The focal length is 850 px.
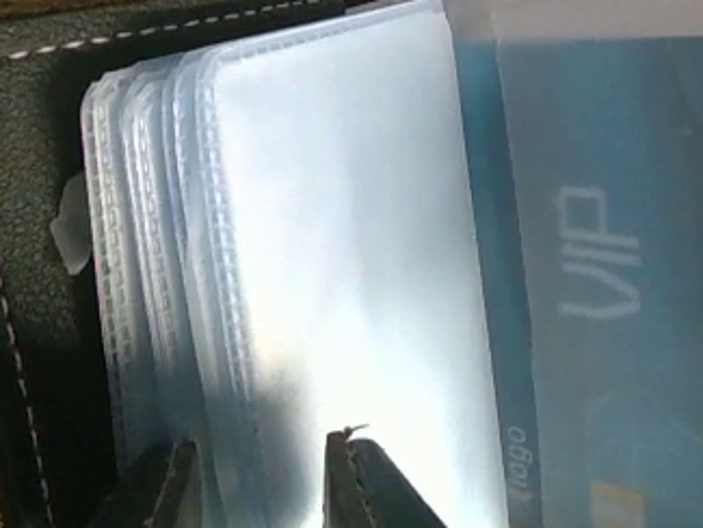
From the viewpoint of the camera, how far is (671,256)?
116 mm

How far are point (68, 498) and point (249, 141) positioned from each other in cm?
4.2

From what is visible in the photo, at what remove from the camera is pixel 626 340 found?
0.12 m

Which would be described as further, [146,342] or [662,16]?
[662,16]

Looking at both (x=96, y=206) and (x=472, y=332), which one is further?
(x=472, y=332)

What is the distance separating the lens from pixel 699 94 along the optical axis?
107mm

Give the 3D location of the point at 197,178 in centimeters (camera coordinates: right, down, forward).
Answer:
(-1.5, -0.8, 8.0)

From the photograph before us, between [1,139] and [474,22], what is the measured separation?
71 mm

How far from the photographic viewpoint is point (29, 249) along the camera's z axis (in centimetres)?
8.0

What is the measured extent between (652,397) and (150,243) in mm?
77

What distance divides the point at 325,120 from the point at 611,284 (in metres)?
0.05

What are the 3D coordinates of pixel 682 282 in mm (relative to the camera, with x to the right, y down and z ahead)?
(43, 2, 116)

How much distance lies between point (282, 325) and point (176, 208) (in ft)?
0.06

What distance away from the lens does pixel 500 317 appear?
134 mm

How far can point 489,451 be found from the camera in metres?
0.14

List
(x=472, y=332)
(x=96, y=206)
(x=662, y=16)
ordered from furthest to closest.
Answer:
1. (x=472, y=332)
2. (x=662, y=16)
3. (x=96, y=206)

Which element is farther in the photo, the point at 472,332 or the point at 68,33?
the point at 472,332

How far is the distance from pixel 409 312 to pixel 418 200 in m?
0.01

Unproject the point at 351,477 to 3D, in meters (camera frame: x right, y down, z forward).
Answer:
(0.000, 0.020, 0.083)

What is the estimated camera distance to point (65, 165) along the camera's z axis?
0.08 metres

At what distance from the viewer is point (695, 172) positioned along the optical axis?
0.362ft

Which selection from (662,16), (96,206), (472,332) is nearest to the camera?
(96,206)

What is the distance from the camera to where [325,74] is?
9.5 centimetres
